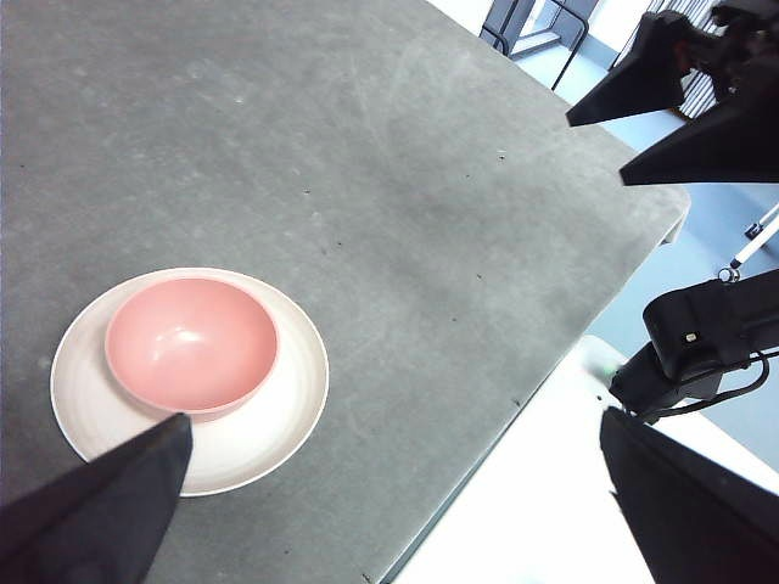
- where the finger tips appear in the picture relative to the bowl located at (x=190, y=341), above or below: below
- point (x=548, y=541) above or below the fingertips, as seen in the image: below
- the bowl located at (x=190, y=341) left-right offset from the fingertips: left 177 millimeters
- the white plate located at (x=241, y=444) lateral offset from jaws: left 122 millimeters
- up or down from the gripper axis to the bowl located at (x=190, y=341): down
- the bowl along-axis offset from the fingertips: 320 millimeters
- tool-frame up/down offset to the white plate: down 189 millimeters
